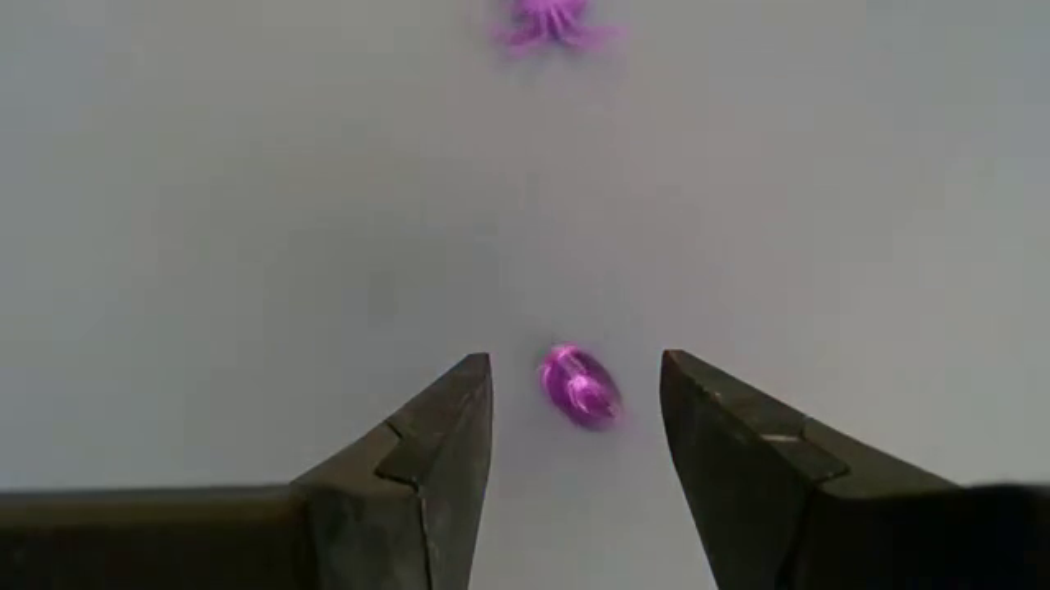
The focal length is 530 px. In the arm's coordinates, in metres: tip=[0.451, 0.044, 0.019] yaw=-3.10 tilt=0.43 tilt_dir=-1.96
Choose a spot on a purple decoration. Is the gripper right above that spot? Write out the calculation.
Purple decoration: at (578, 384)
Where the gripper would land: (551, 373)
Gap right in the picture ≈ 0.006 m
Gap up in the picture ≈ -0.003 m
Picture right, in the arm's axes = (cos(yaw), sin(yaw)) = (cos(-3.10), sin(-3.10)) = (-0.999, -0.042)
Picture up, in the arm's axes = (-sin(yaw), cos(yaw)) = (0.042, -0.999)
Move = gap right × picture right + gap up × picture up = 0.006 × (-0.999, -0.042) + (-0.003) × (0.042, -0.999) = (-0.006, 0.003) m
New position = tip + move = (0.451, 0.044) + (-0.006, 0.003) = (0.445, 0.047) m
Distance to move = √((-0.006)² + 0.003²) = 0.007 m
Lined up (within 0.02 m)? 0.007 < 0.02, so yes
